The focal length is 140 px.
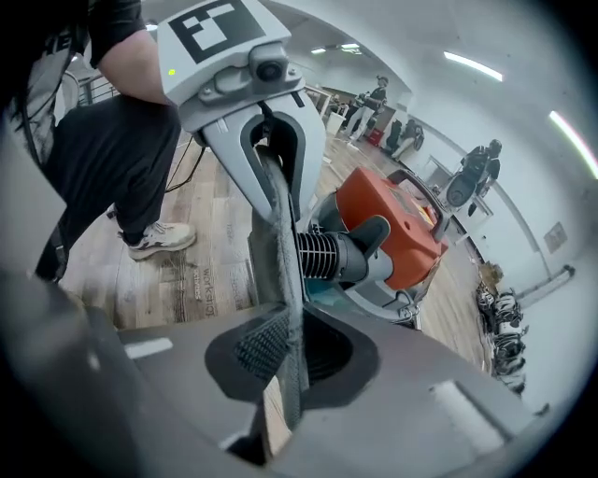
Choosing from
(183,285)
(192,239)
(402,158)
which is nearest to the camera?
(183,285)

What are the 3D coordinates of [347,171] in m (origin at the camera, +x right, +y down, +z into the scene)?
(0.481, -0.640, 1.318)

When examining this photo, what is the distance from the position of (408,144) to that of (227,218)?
480.4 centimetres

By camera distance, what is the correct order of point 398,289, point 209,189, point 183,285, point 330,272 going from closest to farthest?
point 330,272 → point 398,289 → point 183,285 → point 209,189

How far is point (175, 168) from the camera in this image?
2.106 ft

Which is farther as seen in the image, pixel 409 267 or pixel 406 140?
pixel 406 140

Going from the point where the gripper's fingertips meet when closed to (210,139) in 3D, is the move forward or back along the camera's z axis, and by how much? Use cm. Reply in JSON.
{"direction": "back", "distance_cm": 2.0}

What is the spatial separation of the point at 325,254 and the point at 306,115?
0.133 meters

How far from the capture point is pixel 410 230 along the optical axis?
151 millimetres

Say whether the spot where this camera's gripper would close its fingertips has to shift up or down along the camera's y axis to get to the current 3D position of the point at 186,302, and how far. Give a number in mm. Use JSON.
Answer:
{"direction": "down", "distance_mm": 159}

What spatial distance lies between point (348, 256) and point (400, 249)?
7.4cm

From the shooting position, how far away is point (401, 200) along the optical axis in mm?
197

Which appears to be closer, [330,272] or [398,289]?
[330,272]

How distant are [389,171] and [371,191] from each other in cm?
263.2

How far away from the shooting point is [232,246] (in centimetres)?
50.4

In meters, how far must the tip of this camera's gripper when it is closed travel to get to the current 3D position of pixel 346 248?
0.081

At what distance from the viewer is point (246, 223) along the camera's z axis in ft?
1.919

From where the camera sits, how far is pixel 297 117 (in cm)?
10.0

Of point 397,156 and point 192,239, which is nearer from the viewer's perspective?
point 192,239

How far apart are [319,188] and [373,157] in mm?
2193

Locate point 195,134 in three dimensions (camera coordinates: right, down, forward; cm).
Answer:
(-8.8, -8.5, 9.0)

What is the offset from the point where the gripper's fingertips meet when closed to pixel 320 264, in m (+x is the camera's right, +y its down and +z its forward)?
(0.029, -0.022, 0.038)

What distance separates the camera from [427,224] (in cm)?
19.0

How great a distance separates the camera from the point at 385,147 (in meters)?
3.530

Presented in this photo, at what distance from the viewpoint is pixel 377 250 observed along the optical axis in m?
0.159

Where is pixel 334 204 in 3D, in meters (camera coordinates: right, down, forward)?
(0.058, -0.050, 0.228)

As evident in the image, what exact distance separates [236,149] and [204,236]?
0.514 m
